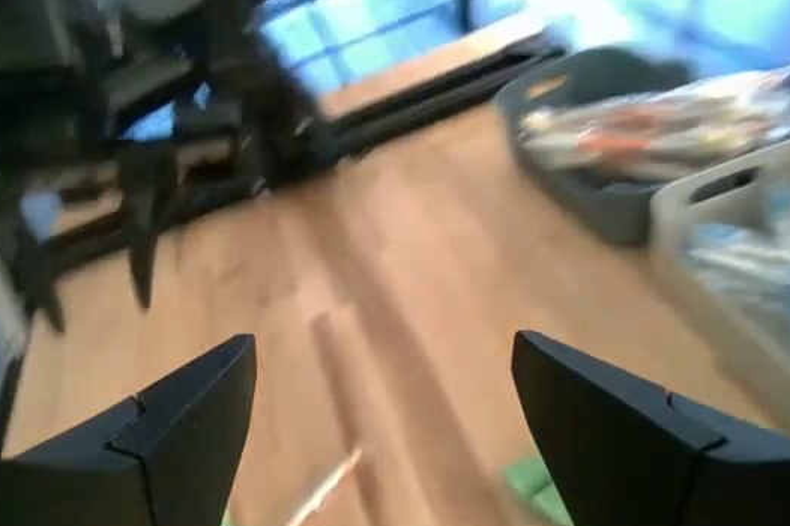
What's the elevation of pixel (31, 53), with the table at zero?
30.6 cm
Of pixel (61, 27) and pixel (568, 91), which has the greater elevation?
pixel (61, 27)
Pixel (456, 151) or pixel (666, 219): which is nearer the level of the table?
pixel (456, 151)
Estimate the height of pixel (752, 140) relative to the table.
8.8 cm
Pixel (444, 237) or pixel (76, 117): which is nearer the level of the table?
pixel (444, 237)
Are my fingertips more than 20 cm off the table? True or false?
true
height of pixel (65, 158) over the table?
25.5 cm
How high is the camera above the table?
36.0 cm
